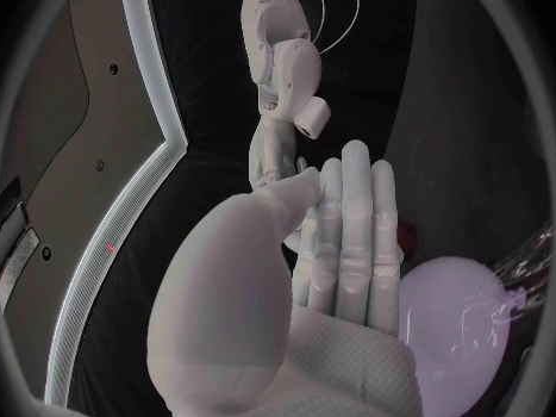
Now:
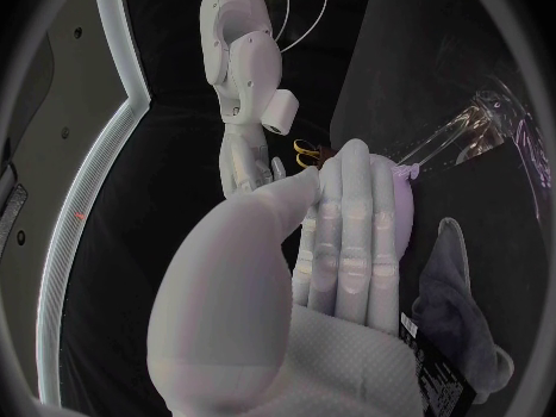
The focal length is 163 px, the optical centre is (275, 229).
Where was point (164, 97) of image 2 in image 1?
[202, 143]
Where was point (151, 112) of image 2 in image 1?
[188, 156]
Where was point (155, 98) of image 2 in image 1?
[192, 143]
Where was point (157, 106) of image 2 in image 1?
[194, 151]
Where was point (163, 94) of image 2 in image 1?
[200, 140]
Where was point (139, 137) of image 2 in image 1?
[176, 180]
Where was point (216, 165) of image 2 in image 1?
hidden
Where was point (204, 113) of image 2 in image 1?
[241, 162]
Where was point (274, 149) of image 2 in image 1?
hidden
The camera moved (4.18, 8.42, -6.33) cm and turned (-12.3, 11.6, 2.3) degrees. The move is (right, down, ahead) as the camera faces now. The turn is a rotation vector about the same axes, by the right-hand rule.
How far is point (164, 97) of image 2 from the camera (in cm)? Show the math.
Same point in image 1: (202, 143)
Lens distortion: too large to triangulate
Depth ~ 113.1 cm
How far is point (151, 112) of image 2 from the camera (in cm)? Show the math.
Same point in image 1: (188, 156)
Lens distortion: too large to triangulate
Depth ~ 113.5 cm
